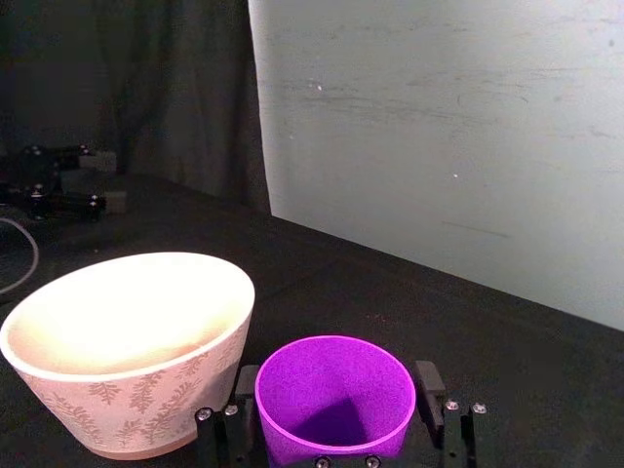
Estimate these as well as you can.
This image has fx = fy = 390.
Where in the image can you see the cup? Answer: column 333, row 400
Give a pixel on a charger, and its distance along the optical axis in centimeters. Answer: I can't tell, because I don't see any charger.
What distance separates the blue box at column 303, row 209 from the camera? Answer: No blue box in view, so I can't say.
